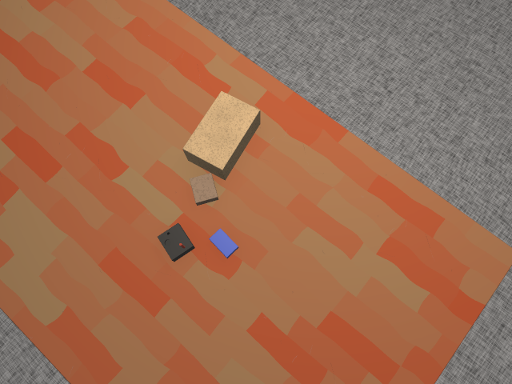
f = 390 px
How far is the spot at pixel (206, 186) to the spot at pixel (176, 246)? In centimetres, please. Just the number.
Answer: 15.3
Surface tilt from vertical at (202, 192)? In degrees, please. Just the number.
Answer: 90
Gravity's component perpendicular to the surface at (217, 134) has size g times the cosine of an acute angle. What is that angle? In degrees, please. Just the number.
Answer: 0
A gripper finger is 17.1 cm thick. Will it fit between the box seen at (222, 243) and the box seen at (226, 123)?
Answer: no
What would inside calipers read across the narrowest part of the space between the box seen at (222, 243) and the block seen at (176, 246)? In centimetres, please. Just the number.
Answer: 3.7
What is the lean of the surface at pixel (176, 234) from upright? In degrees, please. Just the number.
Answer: 90
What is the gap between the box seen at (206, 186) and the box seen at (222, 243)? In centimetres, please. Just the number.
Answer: 7.1
